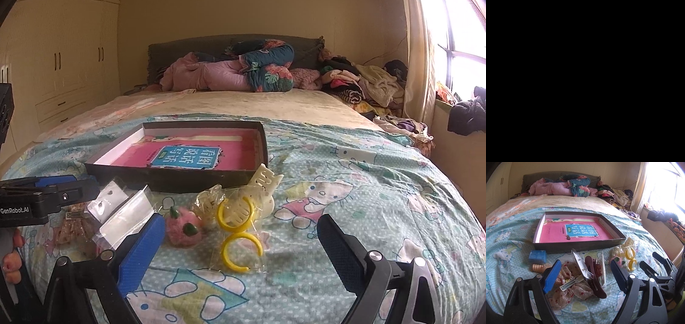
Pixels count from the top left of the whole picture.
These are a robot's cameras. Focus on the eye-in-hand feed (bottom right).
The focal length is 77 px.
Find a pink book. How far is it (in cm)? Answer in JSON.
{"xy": [575, 233], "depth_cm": 27.8}
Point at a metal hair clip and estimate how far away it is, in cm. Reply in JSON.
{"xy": [570, 283], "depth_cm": 11.8}
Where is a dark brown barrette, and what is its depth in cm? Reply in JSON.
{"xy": [595, 280], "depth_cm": 13.5}
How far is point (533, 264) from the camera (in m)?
0.14
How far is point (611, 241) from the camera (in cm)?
23.0
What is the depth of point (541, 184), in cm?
92.7
